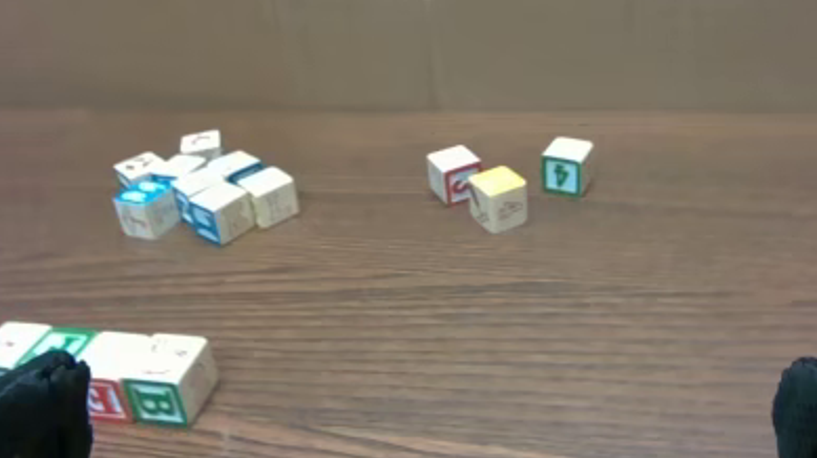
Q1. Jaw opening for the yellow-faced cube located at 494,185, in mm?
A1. The yellow-faced cube located at 494,185 measures 36 millimeters across.

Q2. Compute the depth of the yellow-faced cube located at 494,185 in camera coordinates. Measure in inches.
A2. Relative to the camera, the yellow-faced cube located at 494,185 sits at a depth of 17.9 inches.

